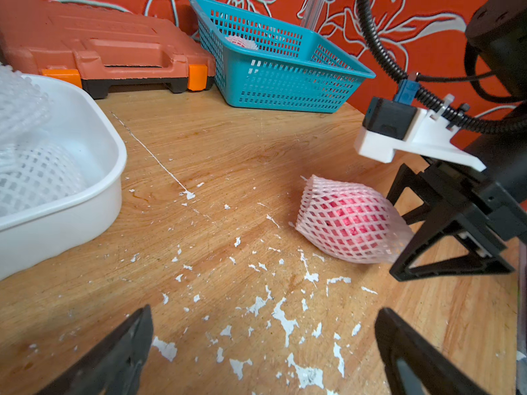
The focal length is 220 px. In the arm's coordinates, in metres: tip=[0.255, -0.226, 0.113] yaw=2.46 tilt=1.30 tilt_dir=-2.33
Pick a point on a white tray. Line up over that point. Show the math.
White tray: pixel (41, 242)
Spot straight below the gripper: (227, 371)
Offset right in the picture: about -0.137 m
Offset up in the picture: about 0.053 m
Picture right, in the arm's axes = (cos(yaw), sin(yaw)) = (cos(2.46), sin(2.46)) = (-0.777, 0.630)
Picture up, in the arm's axes = (-sin(yaw), cos(yaw)) = (-0.630, -0.777)
Move = offset right * picture right + offset up * picture up = -0.137 * (-0.777, 0.630) + 0.053 * (-0.630, -0.777) = (0.073, -0.127) m
Goal = tip + move = (0.255, -0.226) + (0.073, -0.127) = (0.328, -0.353) m
Length of the move = sqrt(0.073^2 + (-0.127)^2) = 0.146 m
Lined up already (within 0.02 m)? 0.146 >= 0.02, so no
